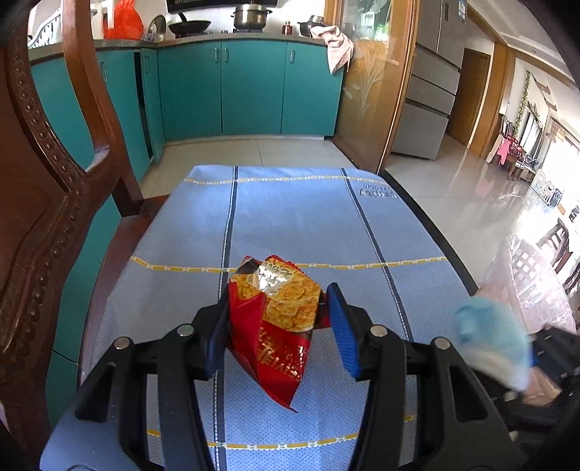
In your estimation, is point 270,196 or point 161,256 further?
point 270,196

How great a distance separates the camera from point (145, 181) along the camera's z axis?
3.526 feet

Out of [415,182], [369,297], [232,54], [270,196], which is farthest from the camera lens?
[415,182]

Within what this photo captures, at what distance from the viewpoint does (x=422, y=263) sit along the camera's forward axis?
22.1 centimetres

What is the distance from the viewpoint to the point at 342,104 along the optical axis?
1404 millimetres

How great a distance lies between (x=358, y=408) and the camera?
12.0cm

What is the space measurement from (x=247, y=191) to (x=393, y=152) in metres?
1.82

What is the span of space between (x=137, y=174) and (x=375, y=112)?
1340mm

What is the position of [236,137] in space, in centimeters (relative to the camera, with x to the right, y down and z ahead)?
(-32.4, -69.7, 149.5)

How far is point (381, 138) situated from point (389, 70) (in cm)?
41.1

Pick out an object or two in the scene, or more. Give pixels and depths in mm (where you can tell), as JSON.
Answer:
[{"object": "mask", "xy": [486, 337]}, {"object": "red snack bag", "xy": [279, 326], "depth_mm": 98}, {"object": "carved wooden chair", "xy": [44, 203]}, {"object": "blue tablecloth", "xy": [290, 217], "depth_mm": 264}]

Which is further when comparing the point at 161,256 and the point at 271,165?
the point at 271,165

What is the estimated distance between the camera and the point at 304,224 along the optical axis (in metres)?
0.26

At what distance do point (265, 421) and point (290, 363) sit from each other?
0.08 m

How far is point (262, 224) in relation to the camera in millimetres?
254

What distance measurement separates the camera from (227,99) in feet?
4.16

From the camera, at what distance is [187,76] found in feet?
3.54

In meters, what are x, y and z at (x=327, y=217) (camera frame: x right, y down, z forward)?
(0.057, -0.020, 0.269)
